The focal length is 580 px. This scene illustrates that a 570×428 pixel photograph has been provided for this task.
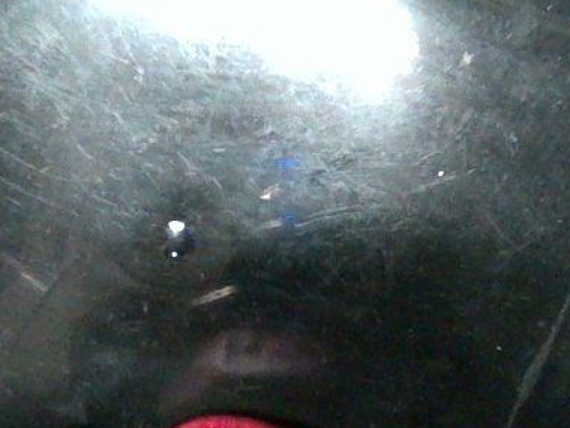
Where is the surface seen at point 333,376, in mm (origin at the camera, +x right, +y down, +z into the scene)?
(12, 41, 147)

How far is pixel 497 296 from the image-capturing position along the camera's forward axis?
0.143 m

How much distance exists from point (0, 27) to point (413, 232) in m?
0.110

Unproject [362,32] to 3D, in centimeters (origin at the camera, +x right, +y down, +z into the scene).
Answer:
(1.8, -4.2, 13.4)

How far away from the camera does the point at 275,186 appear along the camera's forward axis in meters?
0.141

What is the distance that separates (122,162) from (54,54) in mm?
29

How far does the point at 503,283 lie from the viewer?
14.2 centimetres

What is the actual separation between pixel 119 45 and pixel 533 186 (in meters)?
0.104

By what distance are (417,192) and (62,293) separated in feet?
0.306

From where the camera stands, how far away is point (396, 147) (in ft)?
0.454

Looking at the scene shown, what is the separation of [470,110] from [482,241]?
0.032 metres

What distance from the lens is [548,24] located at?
5.30 inches

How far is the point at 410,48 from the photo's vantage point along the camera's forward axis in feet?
0.442

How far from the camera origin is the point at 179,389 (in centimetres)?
14.9

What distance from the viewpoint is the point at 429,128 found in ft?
0.452

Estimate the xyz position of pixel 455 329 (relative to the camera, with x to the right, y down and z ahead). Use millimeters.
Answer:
(43, 29, 144)

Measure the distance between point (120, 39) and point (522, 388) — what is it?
5.14 inches

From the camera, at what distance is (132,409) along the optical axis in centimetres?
15.1
